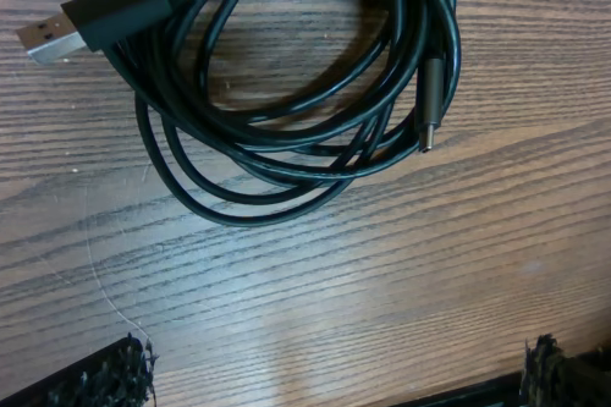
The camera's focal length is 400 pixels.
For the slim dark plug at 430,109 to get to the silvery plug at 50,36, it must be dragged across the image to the left.
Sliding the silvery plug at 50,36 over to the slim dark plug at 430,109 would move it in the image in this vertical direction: down.
